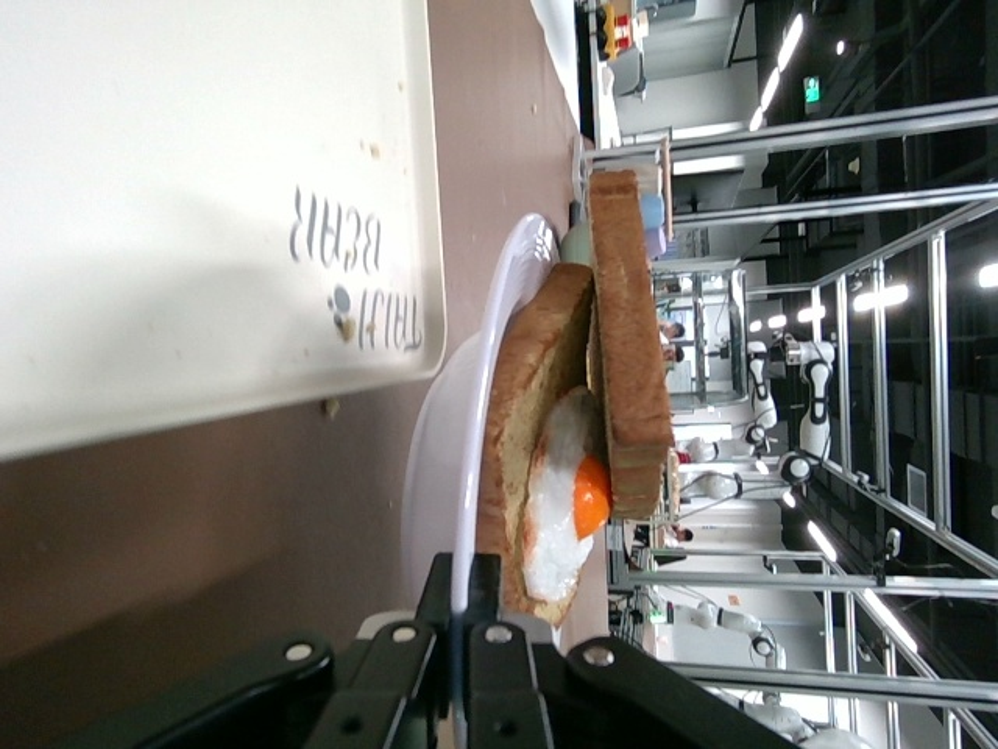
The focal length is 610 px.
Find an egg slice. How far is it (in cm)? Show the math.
Pixel: (566, 511)
Edges: (561, 597), (574, 388)
Size in pixels = sqrt((574 - 561)**2 + (597 - 388)**2) = 209 px
Actual size ~ 7.2 cm
Depth = focal length * actual size / size in pixels = 610 * 7.2 / 209 = 21.0 cm
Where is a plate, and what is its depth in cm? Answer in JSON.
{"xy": [445, 448], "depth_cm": 16.7}
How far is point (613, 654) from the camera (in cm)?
10.9
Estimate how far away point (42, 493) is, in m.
0.139
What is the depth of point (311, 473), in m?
0.245
